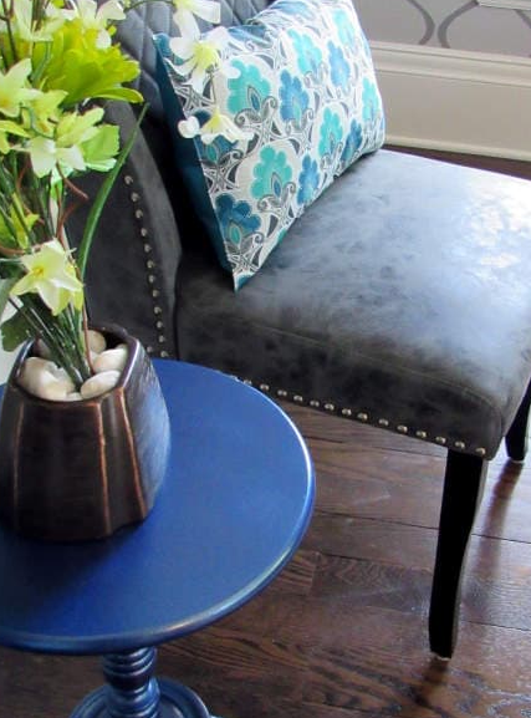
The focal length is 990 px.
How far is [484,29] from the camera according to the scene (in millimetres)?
2302

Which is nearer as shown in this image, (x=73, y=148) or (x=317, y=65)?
(x=73, y=148)

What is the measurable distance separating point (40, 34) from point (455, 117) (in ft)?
6.32

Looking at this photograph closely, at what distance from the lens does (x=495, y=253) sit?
1275 mm

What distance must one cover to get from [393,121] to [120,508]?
72.6 inches

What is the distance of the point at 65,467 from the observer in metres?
0.80

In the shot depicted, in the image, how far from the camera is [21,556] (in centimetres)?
83

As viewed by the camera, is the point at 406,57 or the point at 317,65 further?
the point at 406,57

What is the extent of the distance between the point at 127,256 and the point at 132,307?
2.9 inches

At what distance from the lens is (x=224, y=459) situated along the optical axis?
0.94m

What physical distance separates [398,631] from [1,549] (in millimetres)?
692

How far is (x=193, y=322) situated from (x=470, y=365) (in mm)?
339

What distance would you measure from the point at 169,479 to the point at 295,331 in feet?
1.04

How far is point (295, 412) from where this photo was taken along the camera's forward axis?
174cm

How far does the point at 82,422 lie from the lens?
2.57 ft

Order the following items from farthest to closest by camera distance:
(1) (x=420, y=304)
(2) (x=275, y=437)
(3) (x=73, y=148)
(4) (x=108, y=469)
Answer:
(1) (x=420, y=304) → (2) (x=275, y=437) → (4) (x=108, y=469) → (3) (x=73, y=148)

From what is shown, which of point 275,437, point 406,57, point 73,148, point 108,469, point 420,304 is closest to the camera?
point 73,148

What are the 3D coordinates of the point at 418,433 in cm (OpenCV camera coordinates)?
(18, 9, 114)

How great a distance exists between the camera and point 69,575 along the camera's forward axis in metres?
0.82

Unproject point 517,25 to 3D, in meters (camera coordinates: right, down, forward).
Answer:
(0.59, -0.78, 2.28)

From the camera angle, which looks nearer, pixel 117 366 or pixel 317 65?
pixel 117 366

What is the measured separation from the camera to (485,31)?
230 centimetres

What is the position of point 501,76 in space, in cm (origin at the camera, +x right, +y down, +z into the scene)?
(57, -68, 235)
